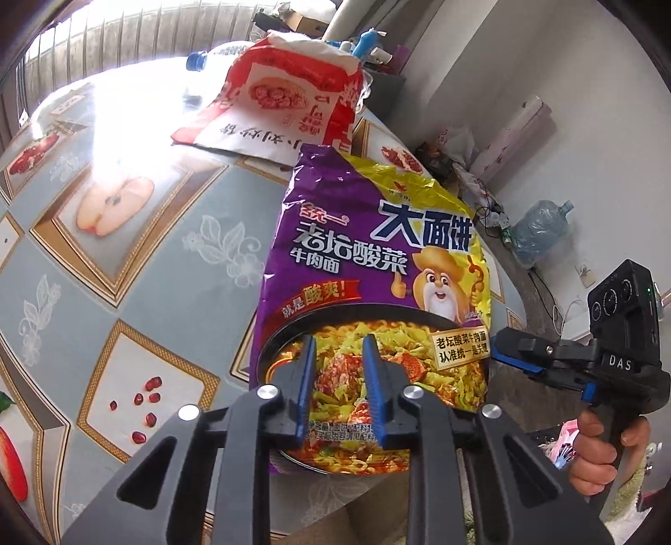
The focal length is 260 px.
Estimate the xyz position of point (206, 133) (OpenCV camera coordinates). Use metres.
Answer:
(-0.117, -0.137, 0.184)

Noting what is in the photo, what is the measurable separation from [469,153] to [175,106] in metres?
1.578

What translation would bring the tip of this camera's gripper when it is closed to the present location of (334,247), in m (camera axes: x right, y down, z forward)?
(-0.001, -0.055, 0.017)

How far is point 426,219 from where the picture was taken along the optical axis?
0.609ft

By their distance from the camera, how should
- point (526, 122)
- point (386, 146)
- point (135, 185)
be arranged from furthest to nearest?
point (526, 122) > point (386, 146) > point (135, 185)

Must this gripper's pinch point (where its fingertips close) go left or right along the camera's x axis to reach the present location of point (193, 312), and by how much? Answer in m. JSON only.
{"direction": "left", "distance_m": 0.080}

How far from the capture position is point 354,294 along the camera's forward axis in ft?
0.458

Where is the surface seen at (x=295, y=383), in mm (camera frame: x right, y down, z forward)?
(-14, 34, 84)

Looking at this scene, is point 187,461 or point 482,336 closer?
point 187,461

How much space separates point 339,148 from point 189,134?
14.5 cm

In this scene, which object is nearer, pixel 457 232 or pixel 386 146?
pixel 457 232

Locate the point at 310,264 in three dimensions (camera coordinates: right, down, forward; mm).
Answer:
(-14, -10, 137)

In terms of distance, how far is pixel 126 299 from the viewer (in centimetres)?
11.5

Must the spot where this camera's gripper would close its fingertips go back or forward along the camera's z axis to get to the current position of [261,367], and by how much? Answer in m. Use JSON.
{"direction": "back", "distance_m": 0.024}

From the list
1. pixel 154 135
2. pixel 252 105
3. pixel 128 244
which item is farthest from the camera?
pixel 252 105

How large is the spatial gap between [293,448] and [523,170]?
1803 millimetres

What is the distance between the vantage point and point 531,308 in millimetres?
1081

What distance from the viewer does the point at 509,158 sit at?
1.170 metres

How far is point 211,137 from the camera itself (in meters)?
0.183

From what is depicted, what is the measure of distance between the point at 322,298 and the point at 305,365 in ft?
0.147

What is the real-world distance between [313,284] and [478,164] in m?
1.620

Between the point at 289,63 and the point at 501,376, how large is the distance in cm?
109.1

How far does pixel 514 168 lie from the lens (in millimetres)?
1231

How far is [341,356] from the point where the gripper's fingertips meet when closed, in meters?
0.012

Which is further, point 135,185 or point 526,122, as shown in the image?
point 526,122

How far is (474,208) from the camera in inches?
48.66

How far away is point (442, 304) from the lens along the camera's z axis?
159 mm
